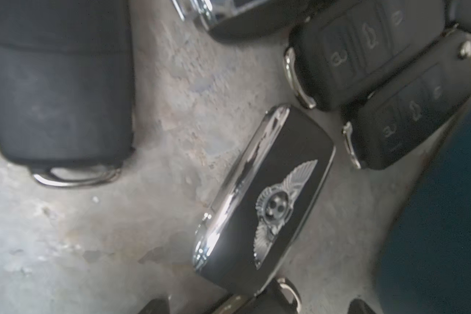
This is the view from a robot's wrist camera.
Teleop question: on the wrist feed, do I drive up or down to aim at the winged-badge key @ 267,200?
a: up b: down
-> a
